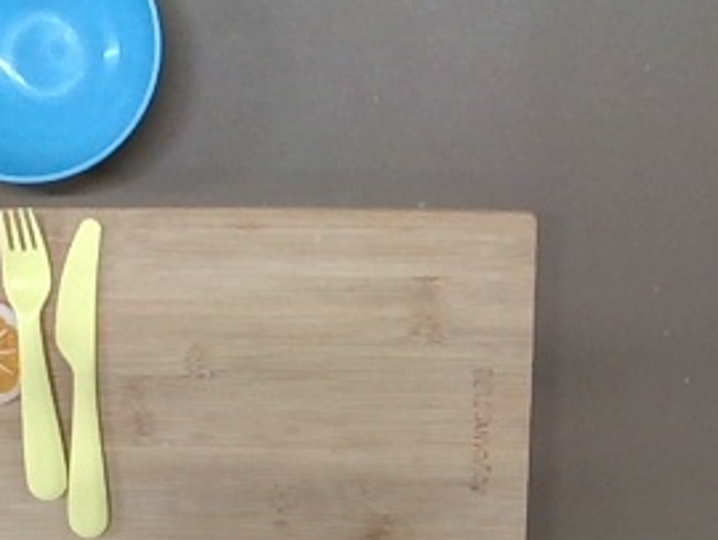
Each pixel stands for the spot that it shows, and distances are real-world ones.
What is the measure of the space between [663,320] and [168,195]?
27.6 cm

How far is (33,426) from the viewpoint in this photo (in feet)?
1.79

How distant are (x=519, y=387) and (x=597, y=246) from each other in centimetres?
8.7

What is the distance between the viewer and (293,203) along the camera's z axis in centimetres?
55.3

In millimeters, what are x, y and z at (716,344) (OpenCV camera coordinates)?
(194, 41, 570)

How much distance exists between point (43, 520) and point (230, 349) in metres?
0.14

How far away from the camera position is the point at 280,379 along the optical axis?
551mm

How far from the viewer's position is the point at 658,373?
0.57m

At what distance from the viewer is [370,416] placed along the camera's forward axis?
554 mm

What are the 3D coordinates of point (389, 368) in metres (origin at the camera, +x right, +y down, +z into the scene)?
(0.016, 0.053, 0.551)

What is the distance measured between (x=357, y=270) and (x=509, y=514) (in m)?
0.16

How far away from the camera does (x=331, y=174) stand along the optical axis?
55.2 centimetres

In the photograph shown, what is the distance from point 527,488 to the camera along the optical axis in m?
0.58

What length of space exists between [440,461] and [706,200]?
19.9cm

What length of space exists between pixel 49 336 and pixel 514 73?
28.4 centimetres

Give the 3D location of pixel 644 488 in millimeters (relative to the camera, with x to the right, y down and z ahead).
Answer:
(158, 121, 579)

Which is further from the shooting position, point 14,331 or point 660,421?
point 660,421

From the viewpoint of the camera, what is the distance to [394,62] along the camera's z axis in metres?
0.55

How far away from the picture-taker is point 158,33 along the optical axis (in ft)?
1.62
